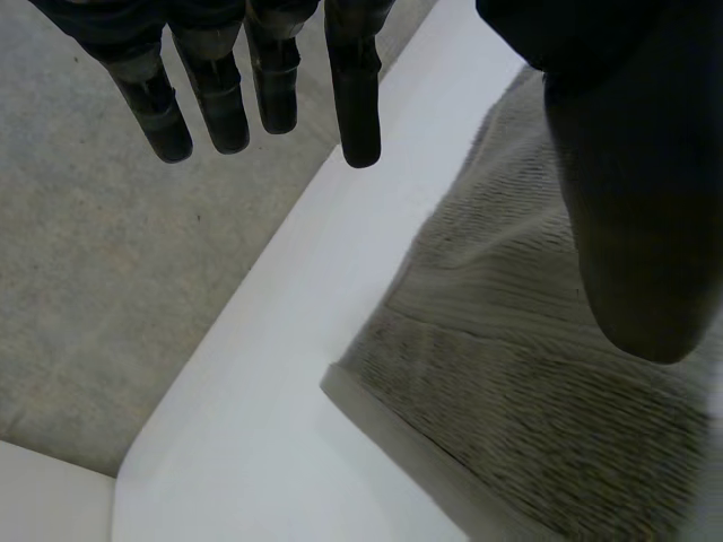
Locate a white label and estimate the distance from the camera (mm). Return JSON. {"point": null, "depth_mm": null}
